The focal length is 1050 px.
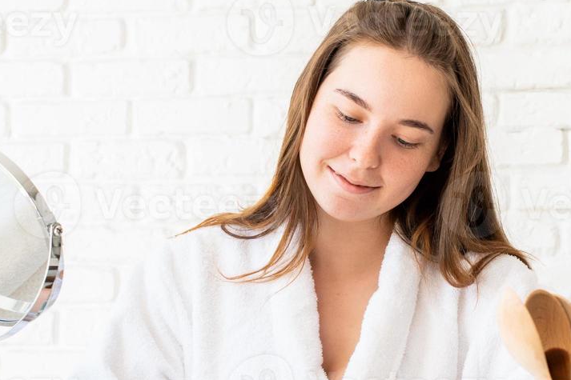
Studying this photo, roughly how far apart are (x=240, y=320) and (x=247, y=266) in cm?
9

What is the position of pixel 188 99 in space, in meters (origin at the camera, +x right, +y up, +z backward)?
(-0.19, 0.18, -2.11)

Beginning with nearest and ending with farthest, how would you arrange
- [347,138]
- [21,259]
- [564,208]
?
[21,259] < [347,138] < [564,208]

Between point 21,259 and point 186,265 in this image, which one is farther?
point 186,265

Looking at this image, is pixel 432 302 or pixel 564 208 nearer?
pixel 432 302

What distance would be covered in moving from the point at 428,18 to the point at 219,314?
1.78ft

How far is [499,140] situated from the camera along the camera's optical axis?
200cm

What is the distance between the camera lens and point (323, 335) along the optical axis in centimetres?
162

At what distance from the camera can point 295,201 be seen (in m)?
1.65

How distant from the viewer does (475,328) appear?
5.19 feet

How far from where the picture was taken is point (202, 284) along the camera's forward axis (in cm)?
157

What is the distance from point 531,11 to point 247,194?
65cm

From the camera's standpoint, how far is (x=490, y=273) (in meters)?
1.62

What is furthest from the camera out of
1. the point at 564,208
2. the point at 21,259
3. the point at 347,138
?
the point at 564,208

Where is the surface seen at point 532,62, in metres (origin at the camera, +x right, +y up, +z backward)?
(0.47, 0.25, -2.01)

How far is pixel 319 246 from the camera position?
5.49 ft

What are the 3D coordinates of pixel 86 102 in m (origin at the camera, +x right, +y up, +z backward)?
(-0.40, 0.18, -2.15)

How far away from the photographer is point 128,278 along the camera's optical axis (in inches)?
61.5

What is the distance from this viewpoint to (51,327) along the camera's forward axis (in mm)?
2105

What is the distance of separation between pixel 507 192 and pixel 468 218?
0.36 meters

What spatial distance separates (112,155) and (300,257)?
665 millimetres

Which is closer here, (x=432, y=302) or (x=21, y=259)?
(x=21, y=259)

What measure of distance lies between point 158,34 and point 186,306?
76cm
